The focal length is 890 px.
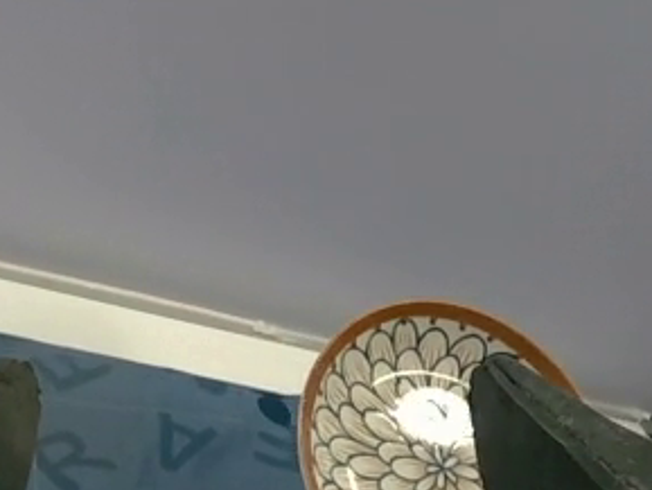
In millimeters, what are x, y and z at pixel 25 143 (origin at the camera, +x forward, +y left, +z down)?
(704, 243, -82)

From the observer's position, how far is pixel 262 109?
2.416 ft

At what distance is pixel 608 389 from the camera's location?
1057mm

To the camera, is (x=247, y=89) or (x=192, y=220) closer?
(x=247, y=89)

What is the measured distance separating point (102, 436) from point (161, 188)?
0.747ft

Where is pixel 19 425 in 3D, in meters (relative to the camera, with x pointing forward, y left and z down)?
(0.137, 0.049, 0.029)

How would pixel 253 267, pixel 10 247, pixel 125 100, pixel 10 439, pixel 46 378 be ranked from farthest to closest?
pixel 253 267
pixel 10 247
pixel 125 100
pixel 46 378
pixel 10 439

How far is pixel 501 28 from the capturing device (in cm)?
74.4

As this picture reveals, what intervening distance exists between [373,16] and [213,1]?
12.9 centimetres

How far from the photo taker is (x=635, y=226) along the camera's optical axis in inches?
35.88

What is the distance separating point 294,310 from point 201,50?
288mm

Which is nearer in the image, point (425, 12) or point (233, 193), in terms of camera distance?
point (425, 12)

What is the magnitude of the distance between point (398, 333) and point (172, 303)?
0.33 metres

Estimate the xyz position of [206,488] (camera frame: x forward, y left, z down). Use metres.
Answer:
(0.637, 0.088, 0.178)

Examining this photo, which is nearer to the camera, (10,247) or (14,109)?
(14,109)

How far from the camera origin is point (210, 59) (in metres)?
0.70

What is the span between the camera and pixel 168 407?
689 mm

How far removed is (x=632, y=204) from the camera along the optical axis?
89.2cm

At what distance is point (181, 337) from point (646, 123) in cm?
47.2

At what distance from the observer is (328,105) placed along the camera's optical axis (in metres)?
0.75

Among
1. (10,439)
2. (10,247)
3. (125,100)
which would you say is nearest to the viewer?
(10,439)

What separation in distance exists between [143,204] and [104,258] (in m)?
0.07

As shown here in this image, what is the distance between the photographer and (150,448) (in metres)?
0.65
